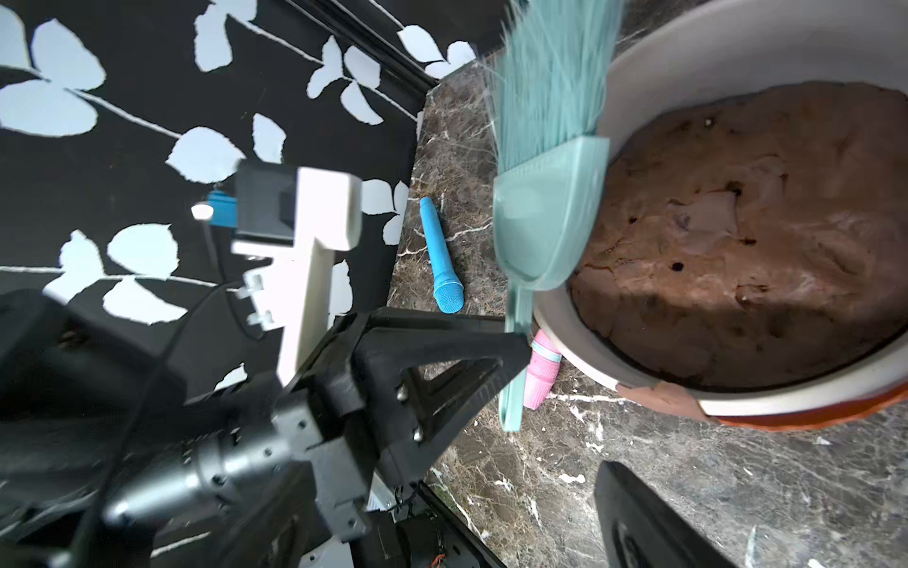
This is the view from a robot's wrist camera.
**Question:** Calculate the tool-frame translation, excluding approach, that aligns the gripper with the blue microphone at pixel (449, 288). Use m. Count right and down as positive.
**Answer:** [-0.004, 0.131]

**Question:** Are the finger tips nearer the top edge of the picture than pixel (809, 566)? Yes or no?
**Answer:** yes

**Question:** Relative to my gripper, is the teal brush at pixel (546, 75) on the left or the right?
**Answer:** right

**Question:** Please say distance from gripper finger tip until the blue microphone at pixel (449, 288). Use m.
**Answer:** 0.407

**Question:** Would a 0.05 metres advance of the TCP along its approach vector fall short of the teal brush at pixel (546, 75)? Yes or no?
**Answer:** yes

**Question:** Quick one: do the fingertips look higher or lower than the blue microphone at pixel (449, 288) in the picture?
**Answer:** lower

